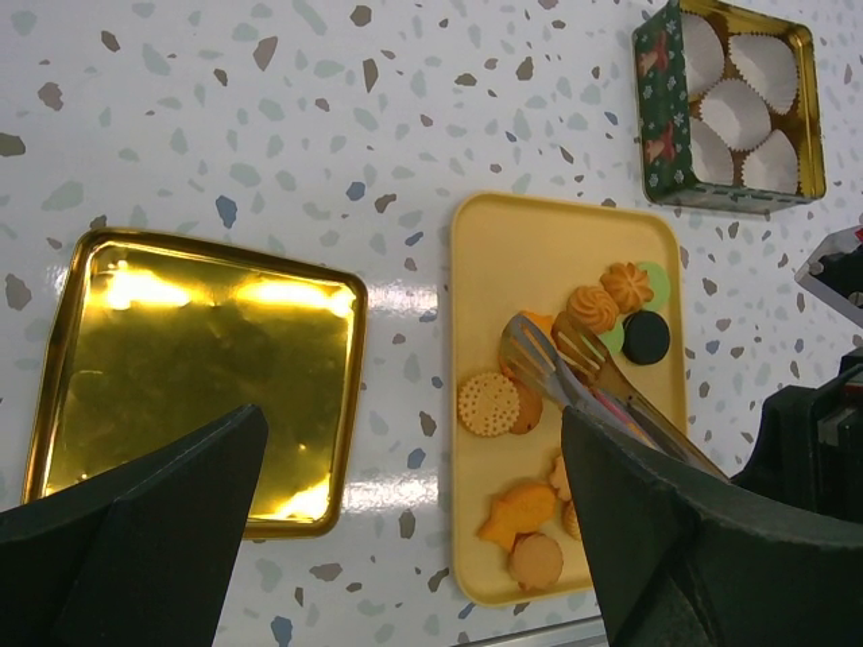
Query: If paper is unrolled rightward across the image from beyond both, which of the gold lid at 188,364 or the round tan cookies at 490,402 vanishes under it second?
Result: the round tan cookies
Query: Coming at the round tan cookies at 490,402 from the same side as the gold lid at 188,364: is that the left or right in the camera image?
Result: left
